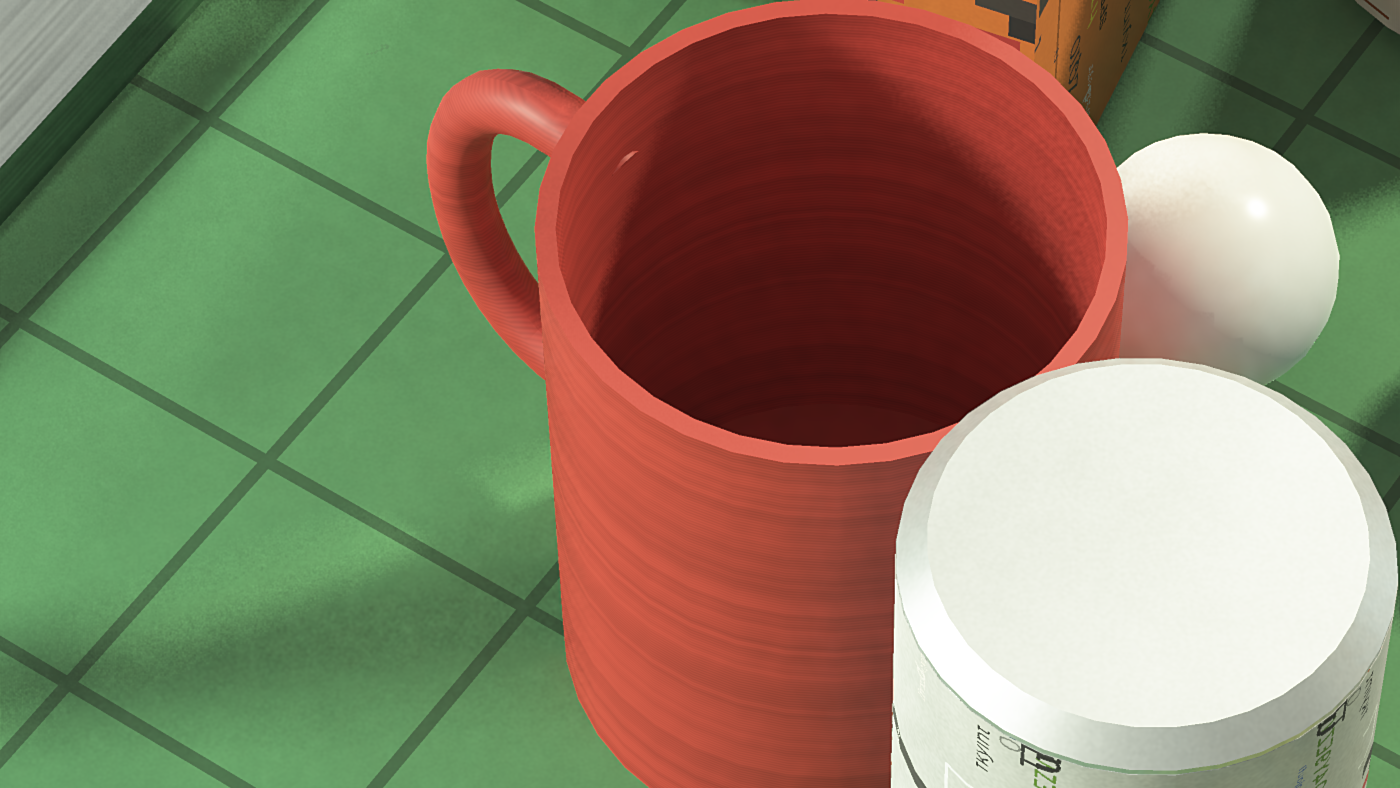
[request] How far off is the spot at (574, 321) from the mug seen at (781, 308) (cm)? Roughly is fine. Leave out the unit.
[reply] 9
[request] How far off is the spot at (597, 422) from the spot at (537, 569) (cm)? Roughly is fine. Leave out the unit.
[reply] 10
[request] is the camera less than 30 cm away from the mug seen at (781, 308)
(Y/N)
[reply] N
[request] Can you see whether the spot at (1299, 726) or the ball seen at (1224, 257) is farther from the camera?
[reply] ball seen at (1224, 257)
[request] If I drew a straight line from the spot at (81, 81) to the ball seen at (1224, 257), how long would it be (cm)? Roughly is fine. Leave out the unit.
[reply] 20
[request] distance from camera to the spot at (793, 242) (cm)? Roughly is fine. Leave out the unit.
[reply] 80
[request] Give me the range from the camera to the spot at (537, 569). In cm, please. Roughly is fine. Leave out the unit.
[reply] 83
